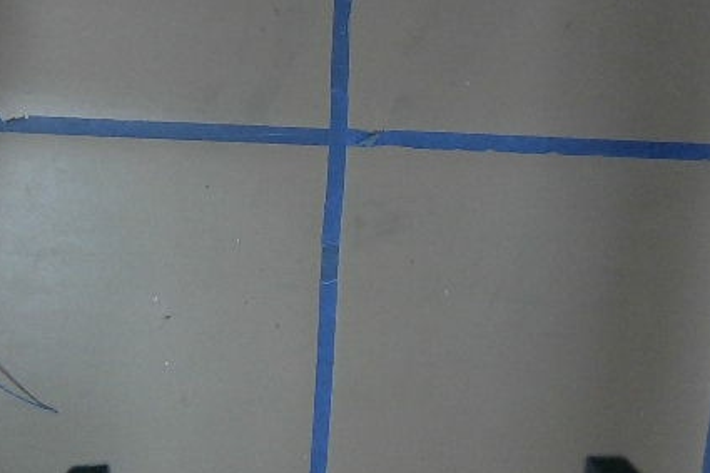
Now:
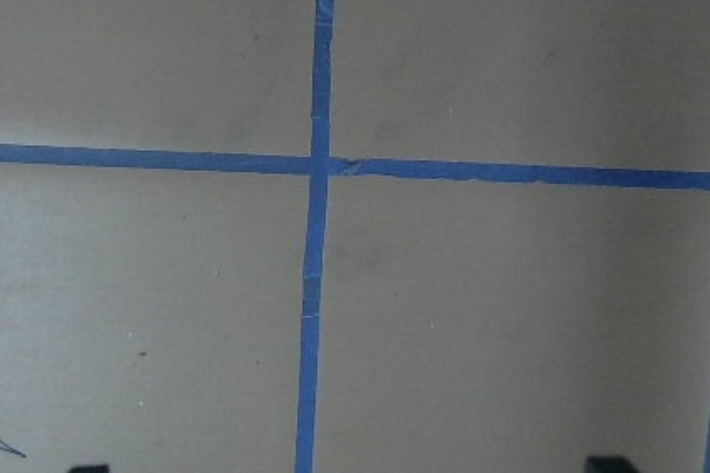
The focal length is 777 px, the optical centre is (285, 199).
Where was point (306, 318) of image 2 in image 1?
[324, 284]
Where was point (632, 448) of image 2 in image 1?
[638, 410]
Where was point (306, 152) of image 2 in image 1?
[325, 124]
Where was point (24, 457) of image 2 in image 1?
[56, 412]
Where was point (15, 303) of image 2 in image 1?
[46, 268]
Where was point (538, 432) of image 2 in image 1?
[547, 394]
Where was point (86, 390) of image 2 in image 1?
[114, 351]
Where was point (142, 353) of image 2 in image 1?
[167, 316]
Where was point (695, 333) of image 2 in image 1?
[703, 301]
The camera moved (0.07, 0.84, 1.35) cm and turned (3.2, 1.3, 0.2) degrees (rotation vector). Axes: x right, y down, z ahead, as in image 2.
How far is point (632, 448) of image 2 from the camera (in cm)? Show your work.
Match in image 1: (638, 410)
Lens distortion: small
With the camera's turn undone = (638, 410) rotated by (-3.2, -1.3, -0.2) degrees = (623, 454)
Shift in x = 623 - 632 = -9 px, too small to triangulate
Depth by eye ~ 45.1 cm
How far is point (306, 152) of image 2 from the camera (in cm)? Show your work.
Match in image 1: (325, 124)
Lens distortion: small
With the camera's turn undone = (325, 124) rotated by (-3.2, -1.3, -0.2) degrees = (307, 168)
Shift in y = 168 - 152 = 16 px
Pixels from centre = 168 - 199 = -31 px
Depth = (focal length * move down - pixels from centre * move ahead) / shift = (777 * 0.84 - (-31) * 1.35) / 16 = (652.68 - (-41.85)) / 16 = 694.53 / 16 = 43.4 cm
